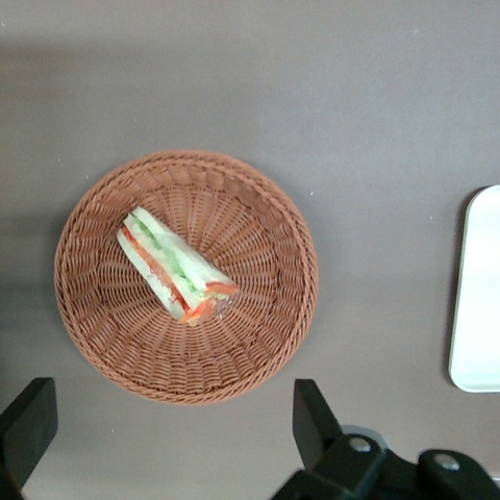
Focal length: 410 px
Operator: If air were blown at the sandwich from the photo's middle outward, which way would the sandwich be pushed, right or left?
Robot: left
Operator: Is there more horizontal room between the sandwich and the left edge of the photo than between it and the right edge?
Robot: no
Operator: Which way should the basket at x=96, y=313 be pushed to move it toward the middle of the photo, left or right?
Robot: right
